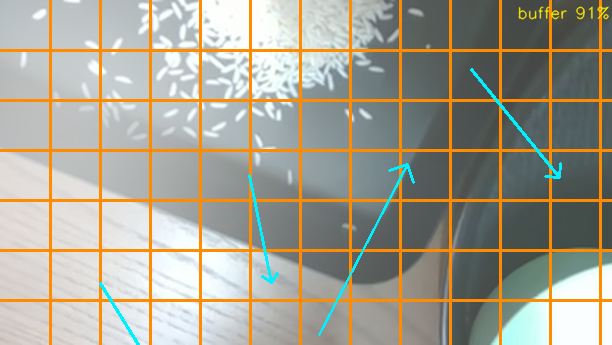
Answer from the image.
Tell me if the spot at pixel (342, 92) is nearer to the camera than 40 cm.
yes

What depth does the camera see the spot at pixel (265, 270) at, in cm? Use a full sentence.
Along the camera's viewing axis, the spot at pixel (265, 270) is 25.0 cm out.

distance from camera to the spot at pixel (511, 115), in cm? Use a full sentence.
The camera's distance to the spot at pixel (511, 115) comes out to 21.8 cm.

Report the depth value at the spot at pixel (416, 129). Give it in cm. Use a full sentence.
The distance between the lens and the spot at pixel (416, 129) is 23.0 cm.

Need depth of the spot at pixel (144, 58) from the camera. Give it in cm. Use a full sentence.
Seen from the camera, the spot at pixel (144, 58) lies at a depth of 22.6 cm.

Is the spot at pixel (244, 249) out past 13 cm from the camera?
yes

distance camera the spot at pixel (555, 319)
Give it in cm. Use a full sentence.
The z-distance from the camera to the spot at pixel (555, 319) is 24.4 cm.

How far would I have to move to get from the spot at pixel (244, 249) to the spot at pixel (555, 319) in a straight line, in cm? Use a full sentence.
The real-world distance between the spot at pixel (244, 249) and the spot at pixel (555, 319) is approximately 15.3 cm.

